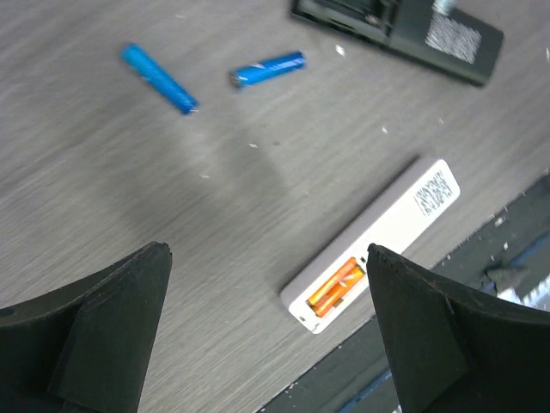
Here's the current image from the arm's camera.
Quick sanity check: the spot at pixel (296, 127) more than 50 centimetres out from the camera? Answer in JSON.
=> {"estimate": false}
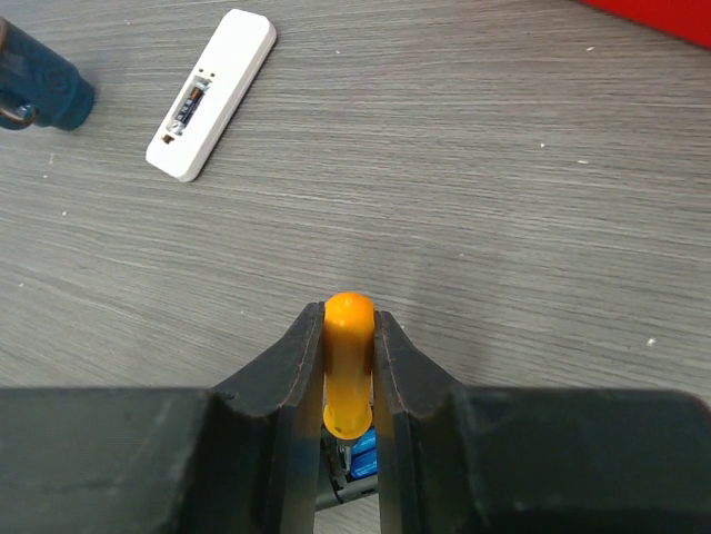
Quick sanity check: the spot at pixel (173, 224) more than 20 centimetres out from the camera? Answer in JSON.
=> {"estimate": true}
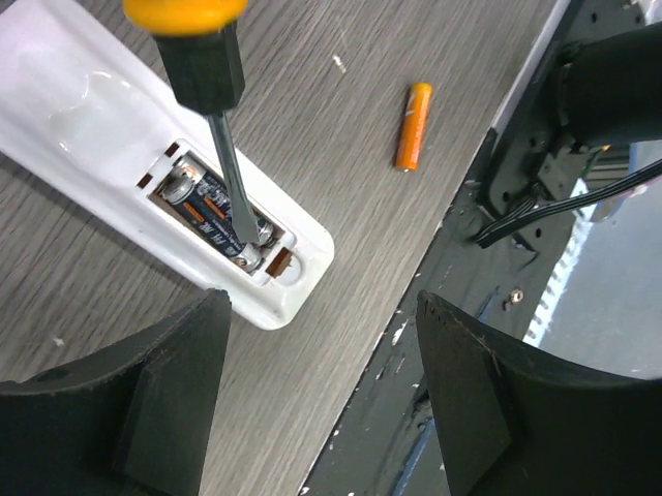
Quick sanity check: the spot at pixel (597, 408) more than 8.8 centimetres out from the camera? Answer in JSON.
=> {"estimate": false}
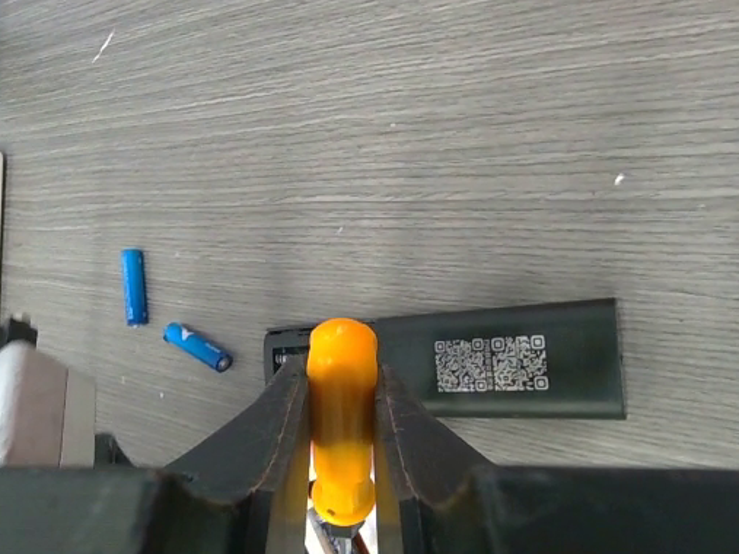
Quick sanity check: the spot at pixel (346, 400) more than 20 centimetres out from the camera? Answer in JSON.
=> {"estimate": false}
